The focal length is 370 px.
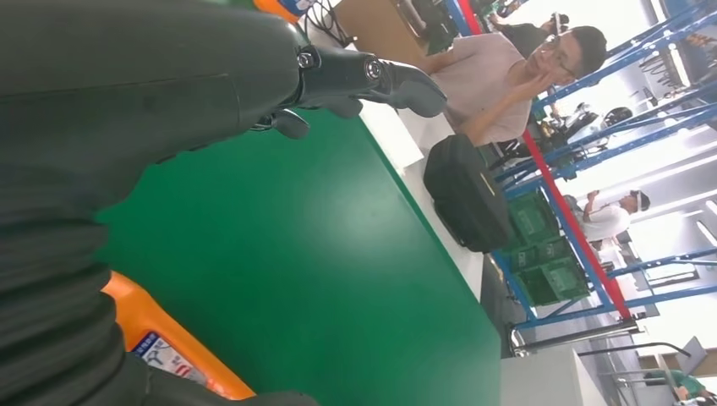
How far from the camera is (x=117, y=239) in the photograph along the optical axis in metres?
0.278

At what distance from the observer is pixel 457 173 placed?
2.590 ft
